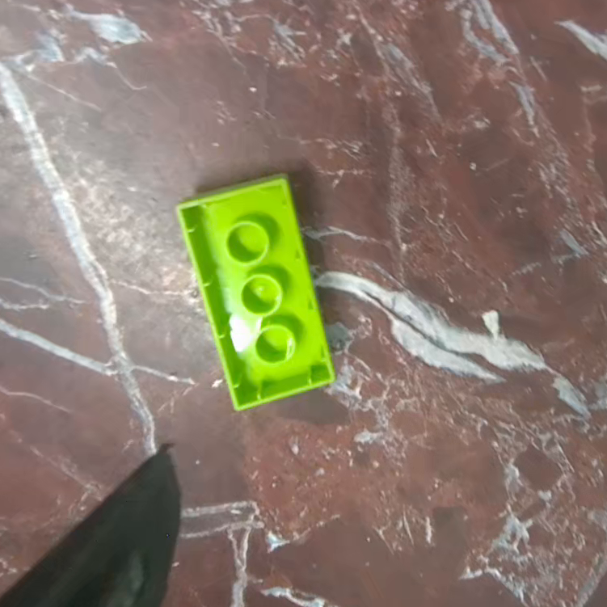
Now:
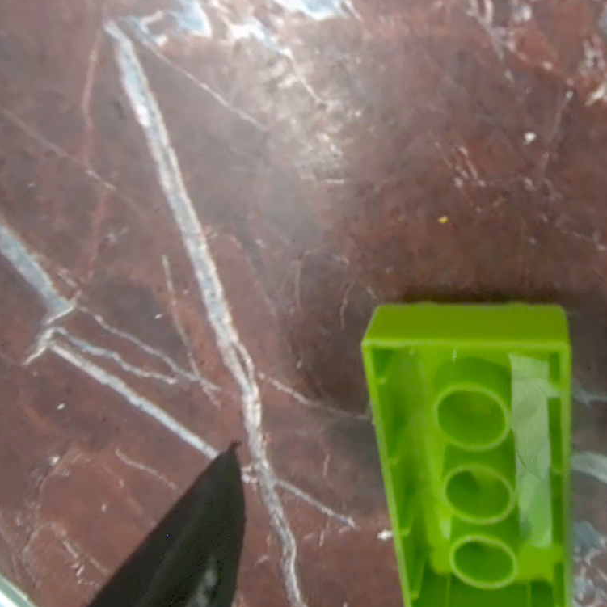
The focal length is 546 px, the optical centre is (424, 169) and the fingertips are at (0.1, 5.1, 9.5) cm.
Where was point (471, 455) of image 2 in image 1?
[252, 270]
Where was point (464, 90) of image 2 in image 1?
[214, 70]
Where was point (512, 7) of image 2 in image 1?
[230, 26]
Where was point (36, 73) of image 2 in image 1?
out of view
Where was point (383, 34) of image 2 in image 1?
[166, 47]
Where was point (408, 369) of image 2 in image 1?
[206, 223]
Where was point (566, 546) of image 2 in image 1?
[326, 333]
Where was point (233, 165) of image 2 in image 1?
[83, 136]
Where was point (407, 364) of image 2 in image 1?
[205, 219]
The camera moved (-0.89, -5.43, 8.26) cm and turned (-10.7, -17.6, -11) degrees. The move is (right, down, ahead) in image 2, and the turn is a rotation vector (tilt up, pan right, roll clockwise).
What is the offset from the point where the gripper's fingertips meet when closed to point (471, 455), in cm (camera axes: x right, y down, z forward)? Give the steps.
Same point in image 1: (252, 270)
Lens distortion: small
Without the rotation = (252, 270) rotated by (10.7, 17.6, 11) degrees = (420, 148)
Parallax in y = 148 - 455 = -307 px
Pixels from centre = 148 - 169 = -21 px
Depth = (focal length * move down - pixels from centre * move ahead) / parallax = (546 * (-5.43) - (-21) * 8.26) / (-307) = (-2964.78 - (-173.46)) / (-307) = -2791.32 / (-307) = 9.1 cm
Right of the camera: about 0.8 cm
Down from the camera: about 4.5 cm
From the fingertips = (right, down, depth) - fingertips = (0.8, 4.5, 9.1) - (0.1, 5.1, 9.5) = (0.7, -0.6, -0.4) cm
Between the fingers? yes
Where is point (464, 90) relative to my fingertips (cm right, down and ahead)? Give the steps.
Same point in image 1: (214, 70)
Lens distortion: small
Without the rotation = (214, 70) rotated by (10.7, 17.6, 11) degrees = (416, -54)
Parallax in y = -54 - 90 = -144 px
Pixels from centre = -54 - 169 = -223 px
Depth = (focal length * move down - pixels from centre * move ahead) / parallax = (546 * (-5.43) - (-223) * 8.26) / (-144) = (-2964.78 - (-1841.98)) / (-144) = -1122.8 / (-144) = 7.8 cm
Right of the camera = (x - centre x) * depth / focal length = (464 - 424) * 7.8 / 546 = 0.6 cm
Down from the camera = (y - centre y) * depth / focal length = (90 - 169) * 7.8 / 546 = -1.1 cm
From the fingertips = (right, down, depth) - fingertips = (0.6, -1.1, 7.8) - (0.1, 5.1, 9.5) = (0.5, -6.2, -1.7) cm
Between the fingers? no
